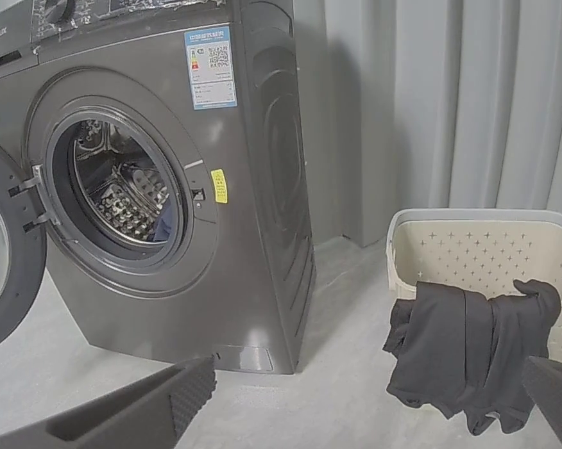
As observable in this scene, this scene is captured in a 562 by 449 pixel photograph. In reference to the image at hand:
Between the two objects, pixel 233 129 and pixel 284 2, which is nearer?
pixel 233 129

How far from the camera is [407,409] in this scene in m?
0.619

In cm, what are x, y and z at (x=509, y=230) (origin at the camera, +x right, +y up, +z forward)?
(47.2, -2.2, 59.2)

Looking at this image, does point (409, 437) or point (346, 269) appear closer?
point (409, 437)

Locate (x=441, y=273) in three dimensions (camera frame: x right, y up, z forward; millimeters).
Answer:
(354, -116, 689)

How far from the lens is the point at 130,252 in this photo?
71.7 centimetres

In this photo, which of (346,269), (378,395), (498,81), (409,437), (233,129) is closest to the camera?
(233,129)

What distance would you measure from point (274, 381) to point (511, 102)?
3.491 feet

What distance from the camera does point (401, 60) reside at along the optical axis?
898mm

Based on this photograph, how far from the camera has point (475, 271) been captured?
2.171 feet

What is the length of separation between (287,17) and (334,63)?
306 mm

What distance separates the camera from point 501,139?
89.4 cm

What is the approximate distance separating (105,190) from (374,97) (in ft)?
2.689

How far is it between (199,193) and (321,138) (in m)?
0.597

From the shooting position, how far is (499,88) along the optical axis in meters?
0.791

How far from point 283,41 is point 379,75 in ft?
1.299

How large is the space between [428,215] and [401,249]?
8.9 cm

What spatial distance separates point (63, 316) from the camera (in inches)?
40.45

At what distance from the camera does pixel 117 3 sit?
0.415m

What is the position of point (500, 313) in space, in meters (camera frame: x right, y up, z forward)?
(0.301, -0.134, 0.398)

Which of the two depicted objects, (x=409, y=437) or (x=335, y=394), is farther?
(x=335, y=394)

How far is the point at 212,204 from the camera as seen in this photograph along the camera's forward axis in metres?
0.555

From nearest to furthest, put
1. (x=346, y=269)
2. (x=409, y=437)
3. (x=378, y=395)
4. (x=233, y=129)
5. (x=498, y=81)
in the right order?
(x=233, y=129) → (x=409, y=437) → (x=378, y=395) → (x=498, y=81) → (x=346, y=269)
